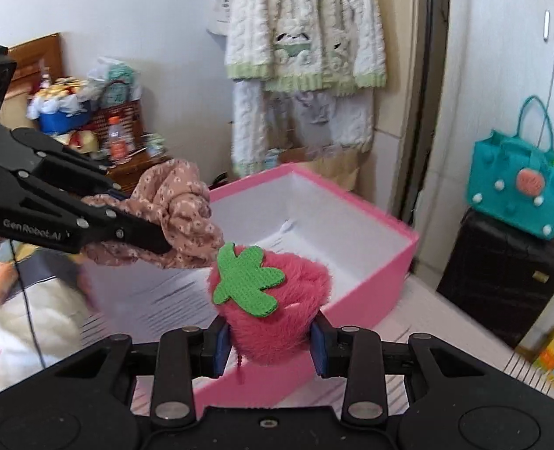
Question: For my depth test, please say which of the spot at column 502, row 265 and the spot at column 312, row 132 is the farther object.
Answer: spot at column 312, row 132

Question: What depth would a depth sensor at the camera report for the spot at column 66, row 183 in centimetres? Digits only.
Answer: 20.2

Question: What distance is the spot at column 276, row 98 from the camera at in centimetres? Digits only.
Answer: 158.8

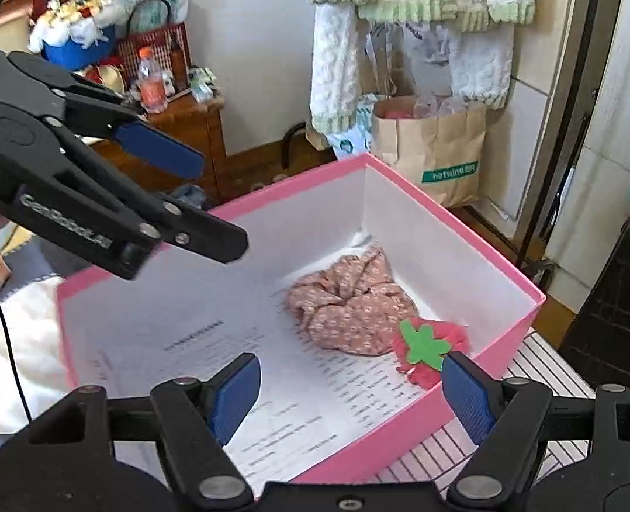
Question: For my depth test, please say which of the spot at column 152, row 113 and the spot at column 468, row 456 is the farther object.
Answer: spot at column 152, row 113

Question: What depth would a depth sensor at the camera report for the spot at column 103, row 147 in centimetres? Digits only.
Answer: 98.5

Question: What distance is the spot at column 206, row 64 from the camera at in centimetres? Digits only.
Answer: 135.0

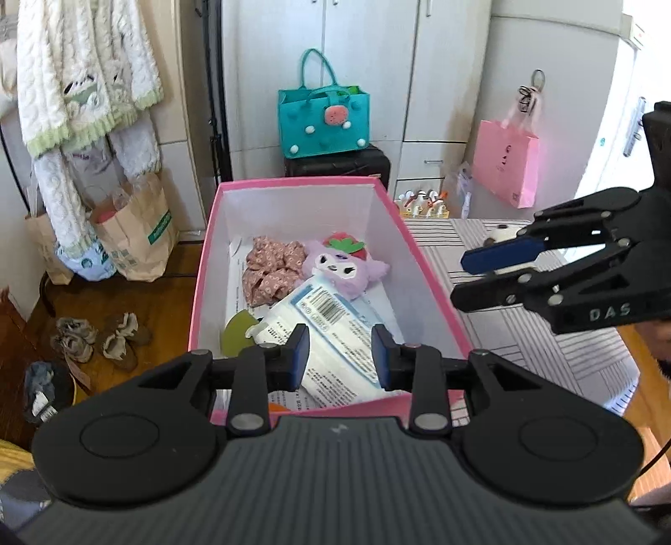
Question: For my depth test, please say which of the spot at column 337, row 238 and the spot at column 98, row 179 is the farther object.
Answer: spot at column 98, row 179

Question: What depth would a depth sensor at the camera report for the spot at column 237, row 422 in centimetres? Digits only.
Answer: 5.8

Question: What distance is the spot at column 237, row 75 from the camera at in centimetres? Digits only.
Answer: 89.6

